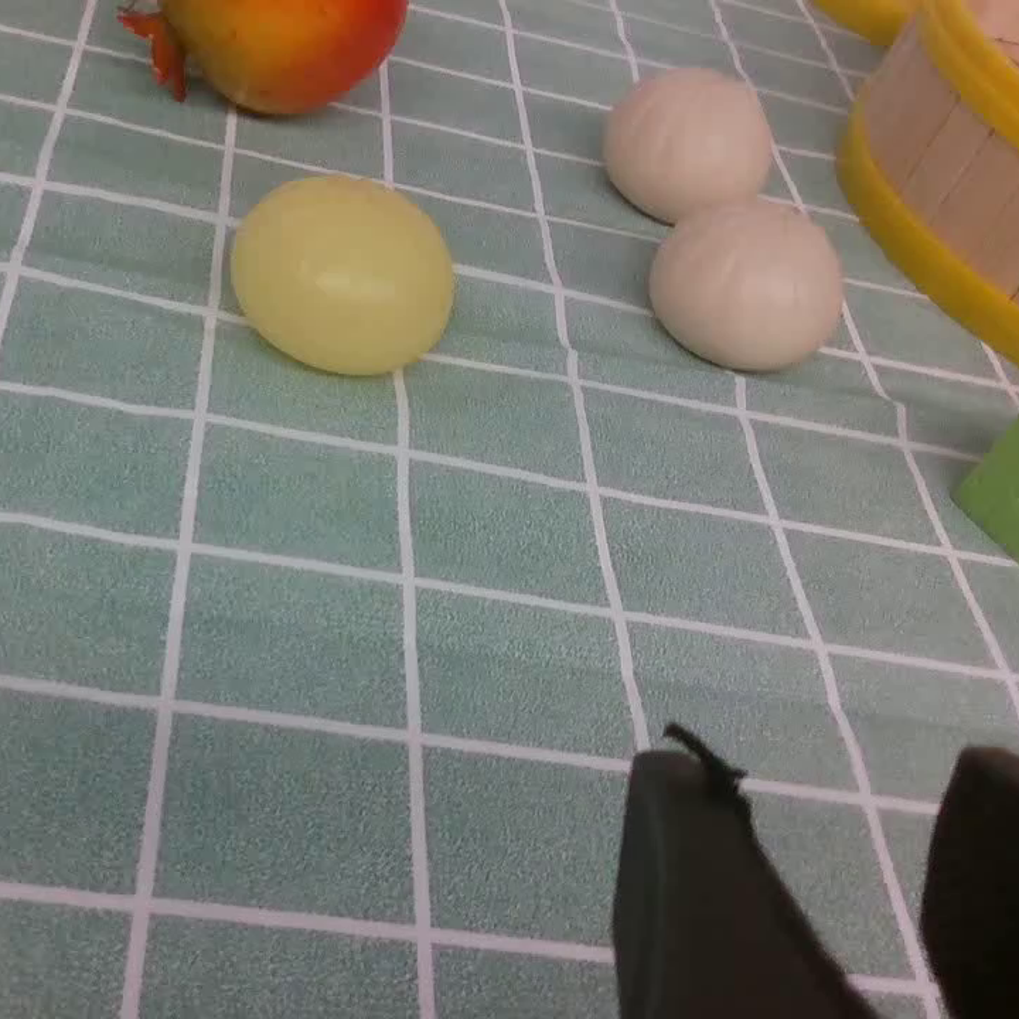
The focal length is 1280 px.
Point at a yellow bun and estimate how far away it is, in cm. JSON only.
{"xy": [343, 259], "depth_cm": 28.8}
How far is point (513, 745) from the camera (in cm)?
24.9
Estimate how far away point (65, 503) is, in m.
0.262
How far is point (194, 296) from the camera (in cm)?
31.9
